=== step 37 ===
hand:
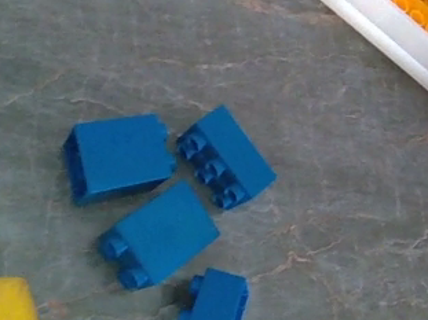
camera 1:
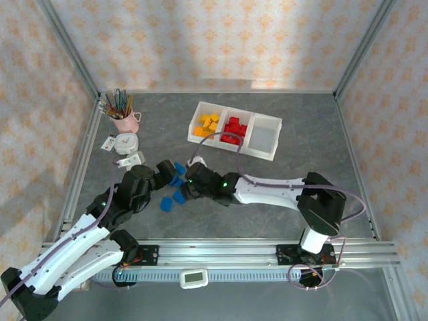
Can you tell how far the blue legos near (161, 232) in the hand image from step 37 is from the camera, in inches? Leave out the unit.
9.8

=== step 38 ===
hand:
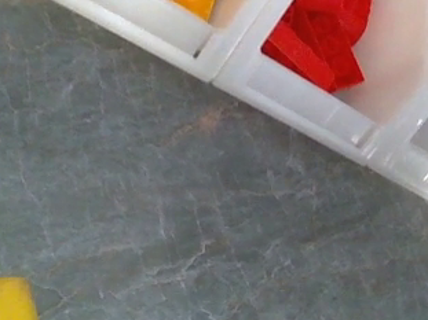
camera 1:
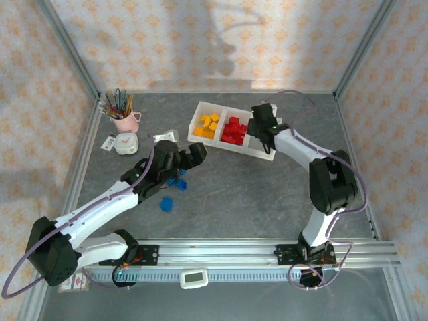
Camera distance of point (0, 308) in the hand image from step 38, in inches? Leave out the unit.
3.7

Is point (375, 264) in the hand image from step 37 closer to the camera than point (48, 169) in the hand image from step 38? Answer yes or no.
no

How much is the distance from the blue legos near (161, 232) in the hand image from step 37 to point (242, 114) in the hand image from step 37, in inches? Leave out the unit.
3.9

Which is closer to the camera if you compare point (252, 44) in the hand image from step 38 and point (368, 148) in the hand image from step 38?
point (252, 44) in the hand image from step 38

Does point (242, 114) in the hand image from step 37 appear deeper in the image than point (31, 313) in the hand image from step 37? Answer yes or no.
yes

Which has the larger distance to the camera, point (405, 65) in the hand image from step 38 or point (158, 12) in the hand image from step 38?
point (405, 65) in the hand image from step 38

